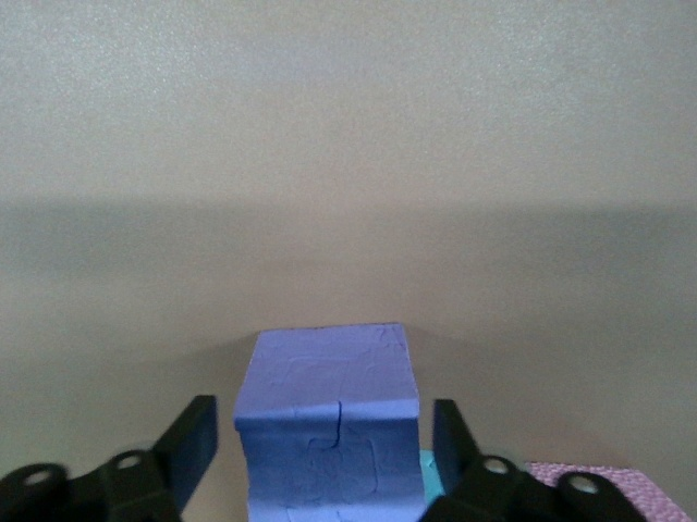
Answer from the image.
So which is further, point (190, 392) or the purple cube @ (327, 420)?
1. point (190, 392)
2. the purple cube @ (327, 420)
1. point (190, 392)
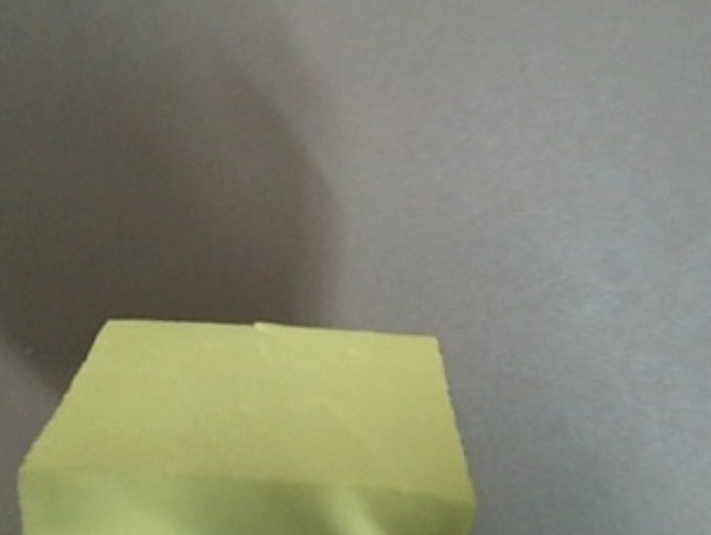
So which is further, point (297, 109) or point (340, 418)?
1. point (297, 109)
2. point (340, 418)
1. point (297, 109)
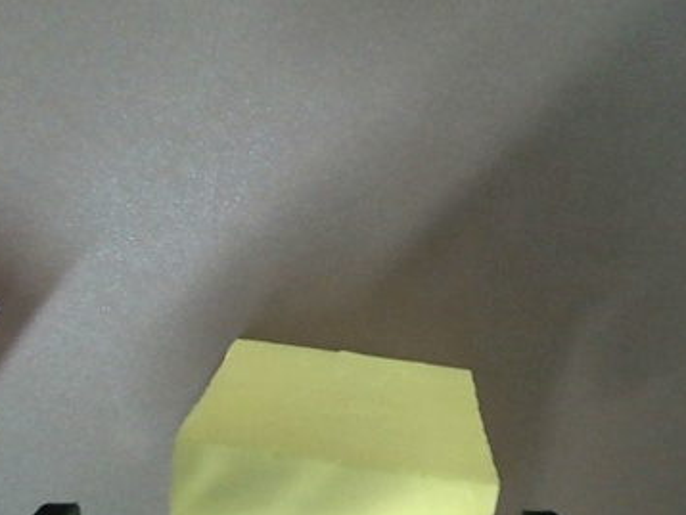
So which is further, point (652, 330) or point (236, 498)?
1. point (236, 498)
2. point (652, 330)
2. point (652, 330)
